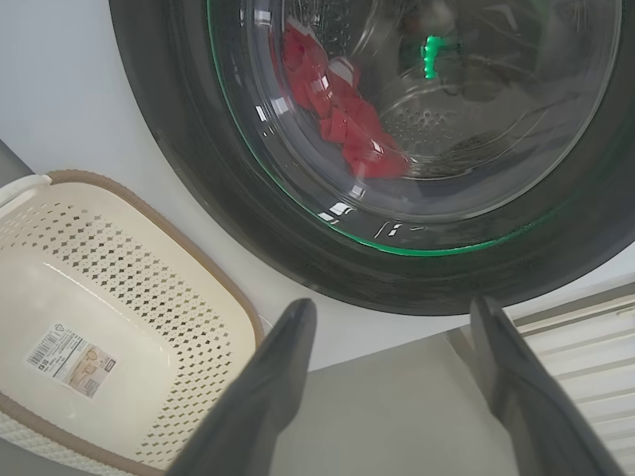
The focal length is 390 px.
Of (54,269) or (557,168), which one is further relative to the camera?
(54,269)

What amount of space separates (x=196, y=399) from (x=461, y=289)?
321mm

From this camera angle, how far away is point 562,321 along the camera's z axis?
121.6 cm

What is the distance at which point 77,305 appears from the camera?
47.0 cm

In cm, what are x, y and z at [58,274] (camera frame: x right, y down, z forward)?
(-27.7, 4.0, 46.8)

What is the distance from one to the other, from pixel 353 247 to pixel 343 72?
0.215m

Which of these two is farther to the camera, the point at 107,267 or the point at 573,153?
the point at 107,267

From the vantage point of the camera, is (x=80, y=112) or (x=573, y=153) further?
(x=80, y=112)

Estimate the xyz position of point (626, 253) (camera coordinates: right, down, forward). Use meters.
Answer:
(0.300, 0.016, 0.330)

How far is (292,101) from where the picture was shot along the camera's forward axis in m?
0.396

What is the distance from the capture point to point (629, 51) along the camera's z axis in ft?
0.812

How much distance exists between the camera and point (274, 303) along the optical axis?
0.488m

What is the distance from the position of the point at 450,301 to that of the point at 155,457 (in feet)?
1.111

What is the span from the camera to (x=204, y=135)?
345 millimetres

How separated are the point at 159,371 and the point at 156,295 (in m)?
0.096

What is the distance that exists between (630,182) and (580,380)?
139.1 centimetres

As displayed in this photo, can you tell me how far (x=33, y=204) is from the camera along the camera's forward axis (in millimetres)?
376

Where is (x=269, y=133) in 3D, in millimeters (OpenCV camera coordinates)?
(-42, -93, 362)

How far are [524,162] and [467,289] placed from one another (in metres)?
0.131

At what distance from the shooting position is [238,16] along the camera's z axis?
323 mm

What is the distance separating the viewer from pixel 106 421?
440 millimetres
